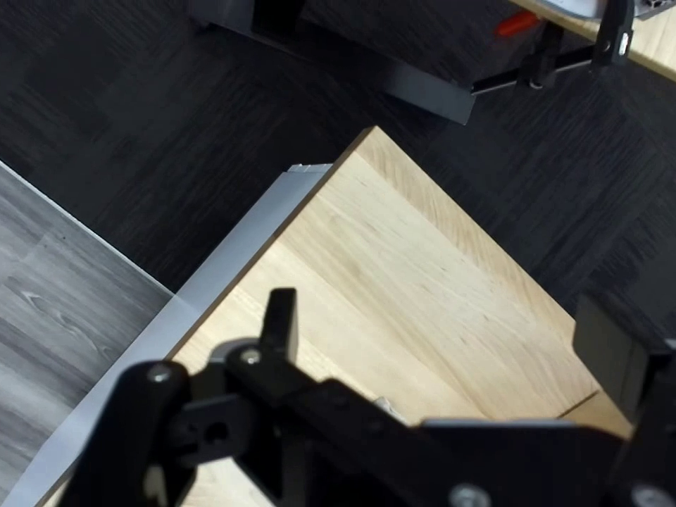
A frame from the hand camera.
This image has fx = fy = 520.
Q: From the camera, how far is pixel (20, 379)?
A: 1.186 meters
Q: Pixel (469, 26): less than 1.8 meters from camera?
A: Yes
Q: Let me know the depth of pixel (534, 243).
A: 1.375 meters
